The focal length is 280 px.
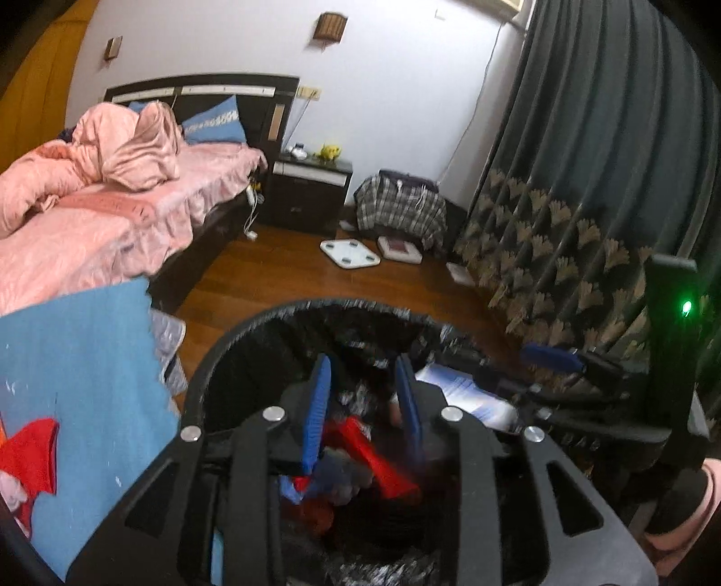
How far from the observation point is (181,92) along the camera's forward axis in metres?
1.33

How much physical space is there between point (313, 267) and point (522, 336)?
1.14 metres

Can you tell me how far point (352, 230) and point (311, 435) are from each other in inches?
77.70

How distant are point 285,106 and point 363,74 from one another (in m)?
0.60

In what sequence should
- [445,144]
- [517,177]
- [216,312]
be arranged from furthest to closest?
[445,144], [517,177], [216,312]

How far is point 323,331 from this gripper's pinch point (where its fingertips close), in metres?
0.23

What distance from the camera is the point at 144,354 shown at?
22.7 cm

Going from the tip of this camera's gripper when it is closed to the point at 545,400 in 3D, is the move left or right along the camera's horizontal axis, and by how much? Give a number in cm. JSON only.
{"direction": "right", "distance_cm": 9.5}

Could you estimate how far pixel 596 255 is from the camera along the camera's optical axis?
31.29 inches

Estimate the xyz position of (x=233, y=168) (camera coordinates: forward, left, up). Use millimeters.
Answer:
(1221, 671, 666)

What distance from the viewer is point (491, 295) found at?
1529 millimetres

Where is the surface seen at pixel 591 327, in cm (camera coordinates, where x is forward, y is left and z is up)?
(80.3, -89.5, -12.1)

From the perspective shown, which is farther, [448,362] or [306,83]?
[306,83]

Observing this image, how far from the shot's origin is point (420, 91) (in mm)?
1566

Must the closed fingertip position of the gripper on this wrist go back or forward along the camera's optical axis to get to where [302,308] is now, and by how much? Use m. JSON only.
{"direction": "forward", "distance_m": 0.204}

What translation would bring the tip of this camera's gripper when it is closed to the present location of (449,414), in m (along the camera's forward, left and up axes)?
(-0.052, -0.027, -0.002)

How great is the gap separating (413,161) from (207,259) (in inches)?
60.86

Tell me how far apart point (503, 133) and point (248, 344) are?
1962mm

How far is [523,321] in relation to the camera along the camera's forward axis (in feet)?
3.94

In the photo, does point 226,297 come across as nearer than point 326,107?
Yes

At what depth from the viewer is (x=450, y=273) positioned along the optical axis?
6.038 feet

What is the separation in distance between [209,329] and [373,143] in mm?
1627

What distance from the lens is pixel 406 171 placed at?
1890mm

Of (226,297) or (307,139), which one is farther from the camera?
(307,139)

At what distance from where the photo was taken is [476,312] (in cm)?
151.1

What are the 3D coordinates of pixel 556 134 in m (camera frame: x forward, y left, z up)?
(1.003, -1.023, 0.853)

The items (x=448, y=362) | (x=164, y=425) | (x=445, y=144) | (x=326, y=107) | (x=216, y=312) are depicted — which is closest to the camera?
(x=164, y=425)
